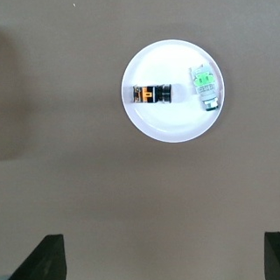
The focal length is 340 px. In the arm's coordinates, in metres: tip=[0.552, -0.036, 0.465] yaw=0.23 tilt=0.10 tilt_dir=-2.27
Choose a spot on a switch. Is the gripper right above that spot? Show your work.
Switch: pixel (152, 94)
Where the gripper would land: (198, 104)
Error right in the image ≈ -0.078 m
Error up in the image ≈ 0.021 m
Image right, in the arm's axes = (cos(yaw), sin(yaw)) = (cos(0.23), sin(0.23)) = (0.974, 0.228)
Image up, in the arm's axes = (-sin(yaw), cos(yaw)) = (-0.228, 0.974)
Move = error right × image right + error up × image up = -0.078 × (0.974, 0.228) + 0.021 × (-0.228, 0.974) = (-0.081, 0.003) m
New position = tip + move = (0.552, -0.036) + (-0.081, 0.003) = (0.471, -0.033) m
Length of the move = √((-0.081)² + 0.003²) = 0.081 m
Lined up (within 0.02 m)? 0.081 ≥ 0.02, so no
